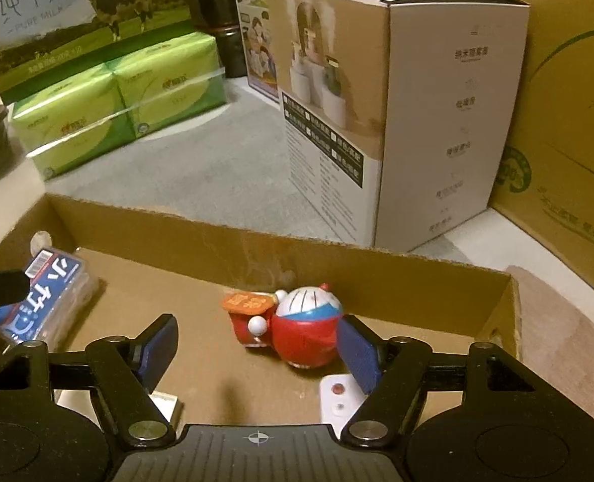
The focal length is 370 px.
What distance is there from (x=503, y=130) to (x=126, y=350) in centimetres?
27.3

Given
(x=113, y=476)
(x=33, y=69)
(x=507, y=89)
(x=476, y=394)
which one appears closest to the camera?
(x=113, y=476)

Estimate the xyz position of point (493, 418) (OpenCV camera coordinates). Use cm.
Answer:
(3.8, 3.3, 5.8)

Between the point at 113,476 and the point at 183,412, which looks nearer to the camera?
the point at 113,476

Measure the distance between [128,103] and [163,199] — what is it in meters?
0.148

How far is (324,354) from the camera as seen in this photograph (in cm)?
19.3

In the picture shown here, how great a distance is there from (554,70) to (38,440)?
30.3 cm

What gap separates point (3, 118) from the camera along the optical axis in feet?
1.258

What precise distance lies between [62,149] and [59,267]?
0.671ft

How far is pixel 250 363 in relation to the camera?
22.0 cm

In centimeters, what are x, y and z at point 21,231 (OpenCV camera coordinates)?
(-21.0, -0.6, 23.3)

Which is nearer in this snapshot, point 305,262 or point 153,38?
point 305,262

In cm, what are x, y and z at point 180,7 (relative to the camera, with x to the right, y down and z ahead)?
(-14.2, -30.0, 39.7)

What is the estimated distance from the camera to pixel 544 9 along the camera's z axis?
0.172 m

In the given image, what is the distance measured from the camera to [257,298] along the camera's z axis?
21.1 cm

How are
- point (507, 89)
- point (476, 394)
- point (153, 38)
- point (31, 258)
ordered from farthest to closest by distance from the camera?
point (153, 38)
point (31, 258)
point (507, 89)
point (476, 394)

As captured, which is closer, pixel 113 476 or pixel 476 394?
pixel 113 476

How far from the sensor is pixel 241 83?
509 mm

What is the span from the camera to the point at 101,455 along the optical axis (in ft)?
0.153

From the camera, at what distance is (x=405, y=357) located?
8.7 centimetres

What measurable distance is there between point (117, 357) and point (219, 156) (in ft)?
1.060

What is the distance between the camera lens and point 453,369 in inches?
3.33

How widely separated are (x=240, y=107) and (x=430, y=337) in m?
0.363
